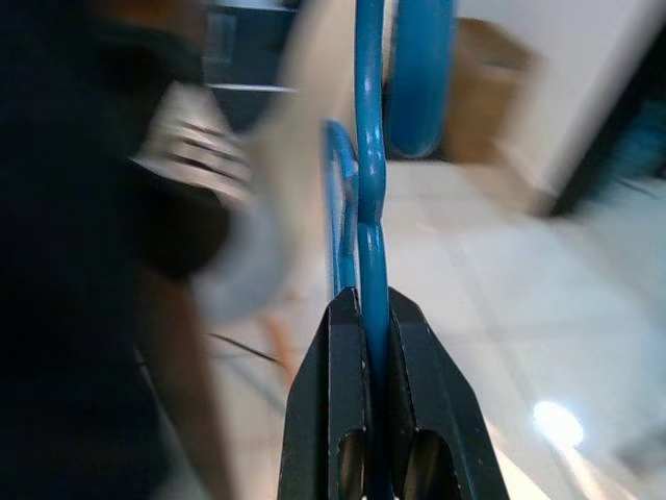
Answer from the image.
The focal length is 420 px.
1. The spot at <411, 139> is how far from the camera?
9.8cm
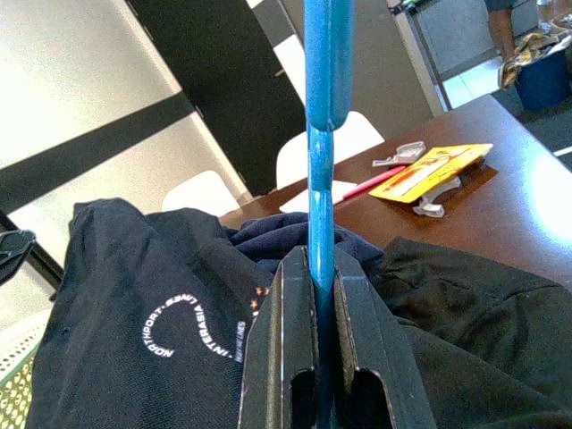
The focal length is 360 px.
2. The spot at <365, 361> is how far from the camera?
6.5cm
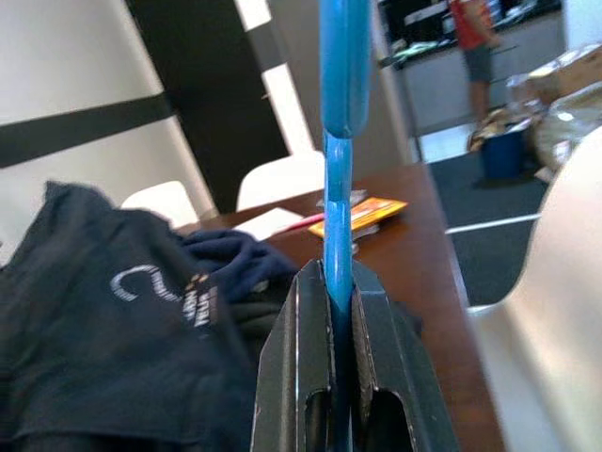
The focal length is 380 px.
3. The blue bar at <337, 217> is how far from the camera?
8.9cm
